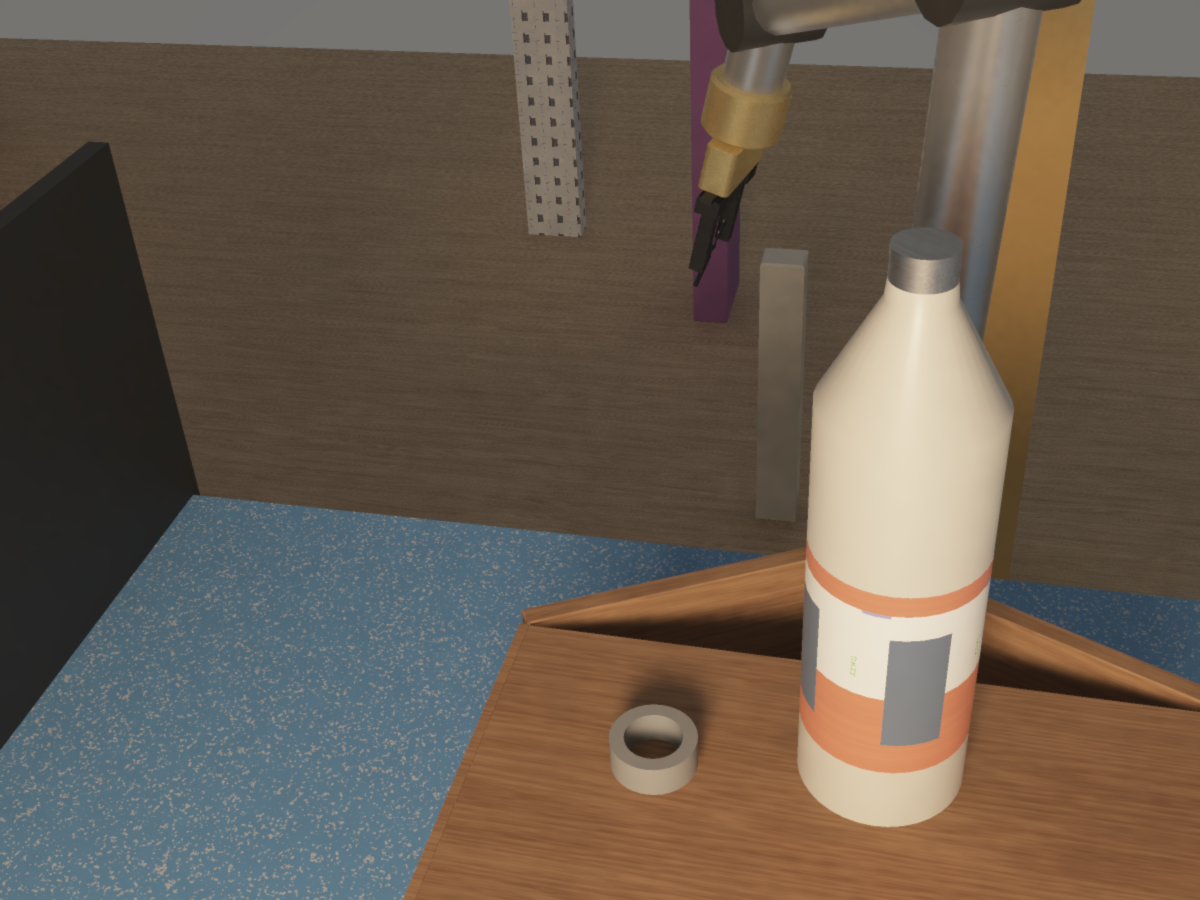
the bottle at (900, 544) vs the point at (747, 409) closest	The bottle at (900, 544).
which nearer the point at (271, 500) or the point at (997, 87)	The point at (997, 87).
sensor-to-point at (891, 625) distance	660 millimeters.
farther object (the point at (647, 677) | the point at (1029, 126))	The point at (1029, 126).
